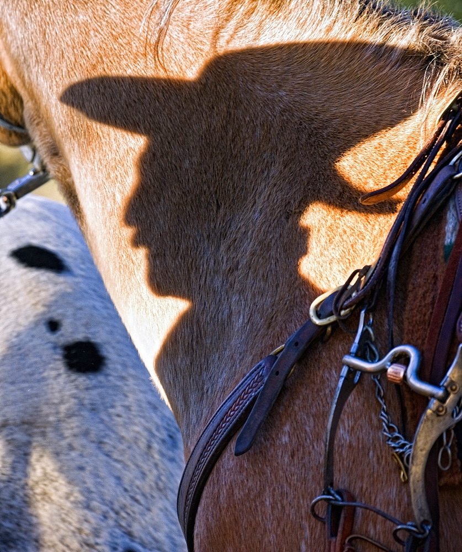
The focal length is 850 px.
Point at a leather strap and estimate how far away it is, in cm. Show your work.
Position in the image: (236, 417)
Edges: (179, 519), (333, 293)
Size in pixels = sqrt((333 - 179)^2 + (519 - 293)^2) = 273 px
True size ≈ 28.8 cm
Depth = focal length * true size / size in pixels = 850 * 28.8 / 273 = 89.7 cm
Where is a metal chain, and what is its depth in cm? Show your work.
Position in the image: (391, 427)
Edges: (371, 376), (407, 468)
Size in pixels = sqrt((407 - 371)^2 + (468 - 376)^2) = 99 px
True size ≈ 9.3 cm
Depth = focal length * true size / size in pixels = 850 * 9.3 / 99 = 79.8 cm
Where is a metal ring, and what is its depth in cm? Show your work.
Position in the image: (318, 302)
Edges: (312, 322), (343, 286)
Size in pixels = sqrt((343 - 312)^2 + (322 - 286)^2) = 48 px
True size ≈ 4.7 cm
Depth = focal length * true size / size in pixels = 850 * 4.7 / 48 = 83.2 cm
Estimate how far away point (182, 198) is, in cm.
98.5
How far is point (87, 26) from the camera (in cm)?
102.1
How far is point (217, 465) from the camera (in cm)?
91.1
